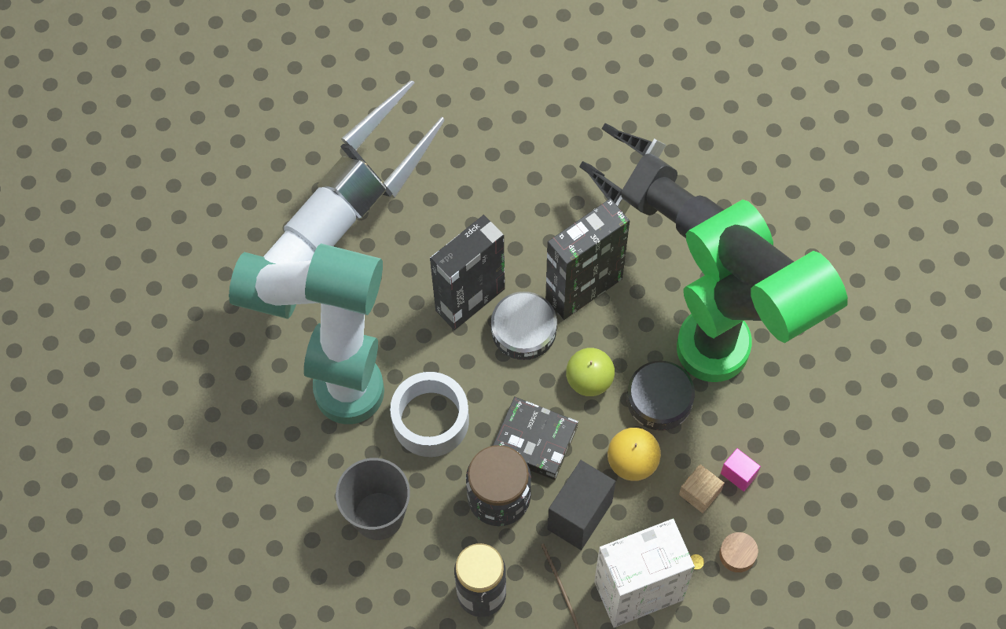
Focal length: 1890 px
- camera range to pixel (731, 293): 2.19 metres.
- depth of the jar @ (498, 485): 2.28 metres.
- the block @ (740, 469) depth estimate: 2.34 metres.
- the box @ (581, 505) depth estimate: 2.27 metres.
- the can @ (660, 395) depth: 2.39 metres.
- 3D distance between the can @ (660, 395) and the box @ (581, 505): 0.20 metres.
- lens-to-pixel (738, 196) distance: 2.53 metres.
